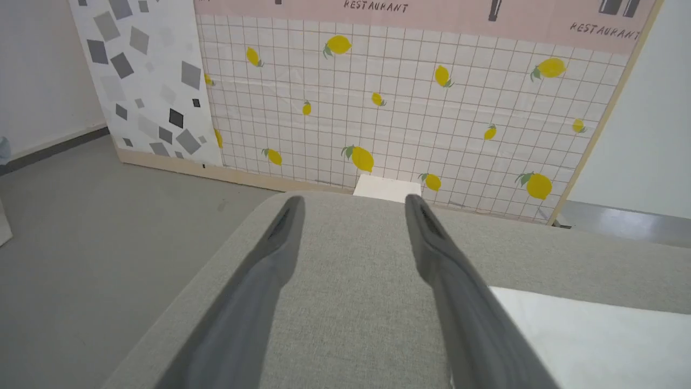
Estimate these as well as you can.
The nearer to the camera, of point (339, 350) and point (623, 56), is point (339, 350).
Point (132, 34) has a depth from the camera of 0.888 m.
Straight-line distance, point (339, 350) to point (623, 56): 0.966 m.
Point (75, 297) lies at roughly 0.657 m from the camera.
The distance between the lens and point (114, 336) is 0.578 m.
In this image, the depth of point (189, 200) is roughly 1.029 m.
